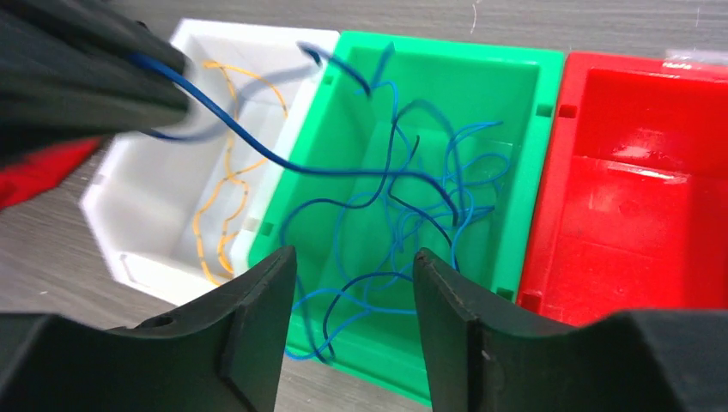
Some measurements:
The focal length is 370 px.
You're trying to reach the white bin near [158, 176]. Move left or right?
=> left
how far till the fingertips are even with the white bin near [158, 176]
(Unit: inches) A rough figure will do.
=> 4 inches
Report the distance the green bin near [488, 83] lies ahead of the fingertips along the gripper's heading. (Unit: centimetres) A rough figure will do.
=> 10 centimetres
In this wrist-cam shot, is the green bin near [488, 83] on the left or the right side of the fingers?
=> right
